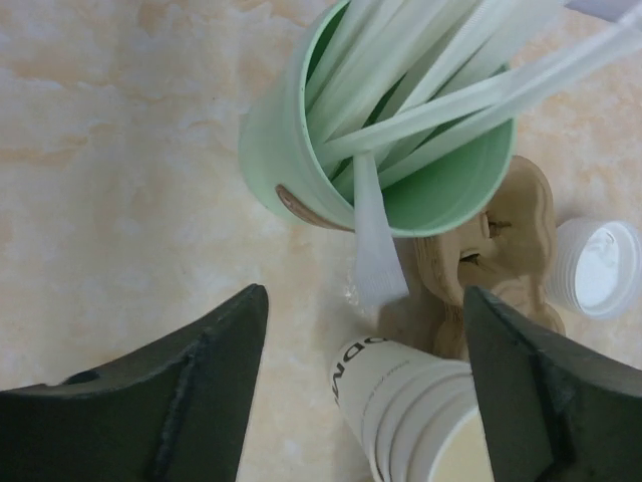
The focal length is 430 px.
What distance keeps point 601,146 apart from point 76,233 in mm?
468

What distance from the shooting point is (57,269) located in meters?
0.282

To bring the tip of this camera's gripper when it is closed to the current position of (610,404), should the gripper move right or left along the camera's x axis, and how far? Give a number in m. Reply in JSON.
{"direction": "right", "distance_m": 0.026}

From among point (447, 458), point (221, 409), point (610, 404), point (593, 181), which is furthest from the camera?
point (593, 181)

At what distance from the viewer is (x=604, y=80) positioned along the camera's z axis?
16.23 inches

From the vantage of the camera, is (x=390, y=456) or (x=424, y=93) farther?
(x=390, y=456)

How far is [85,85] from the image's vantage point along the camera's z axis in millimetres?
280

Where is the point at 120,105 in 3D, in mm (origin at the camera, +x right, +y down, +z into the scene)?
(-126, -85, 286)

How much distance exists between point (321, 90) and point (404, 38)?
51 millimetres

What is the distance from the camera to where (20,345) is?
27.8 centimetres

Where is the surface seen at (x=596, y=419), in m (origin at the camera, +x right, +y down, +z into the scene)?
(0.041, 0.027, 0.061)

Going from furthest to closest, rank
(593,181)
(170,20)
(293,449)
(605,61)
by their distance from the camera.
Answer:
1. (593,181)
2. (293,449)
3. (170,20)
4. (605,61)

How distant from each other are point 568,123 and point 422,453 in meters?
0.357

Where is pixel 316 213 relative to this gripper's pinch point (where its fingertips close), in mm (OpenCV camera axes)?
(-17, -33, 74)

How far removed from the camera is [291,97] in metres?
0.168

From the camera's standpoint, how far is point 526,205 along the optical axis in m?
0.313

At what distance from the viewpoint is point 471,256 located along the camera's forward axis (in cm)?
34.0

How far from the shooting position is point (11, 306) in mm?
276

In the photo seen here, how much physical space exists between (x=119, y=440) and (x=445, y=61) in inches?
6.56

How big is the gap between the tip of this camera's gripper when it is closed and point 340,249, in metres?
0.189

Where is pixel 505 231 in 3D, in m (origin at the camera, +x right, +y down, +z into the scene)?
(0.146, -0.008, 0.331)

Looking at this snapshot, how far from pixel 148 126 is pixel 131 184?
0.039m

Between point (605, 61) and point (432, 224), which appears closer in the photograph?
point (605, 61)

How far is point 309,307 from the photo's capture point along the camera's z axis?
0.332 metres

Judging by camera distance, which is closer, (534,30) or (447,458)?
(534,30)

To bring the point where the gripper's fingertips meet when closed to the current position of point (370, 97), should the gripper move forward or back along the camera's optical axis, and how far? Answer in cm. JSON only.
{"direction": "forward", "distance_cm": 4.7}

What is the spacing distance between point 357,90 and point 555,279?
11.25 inches
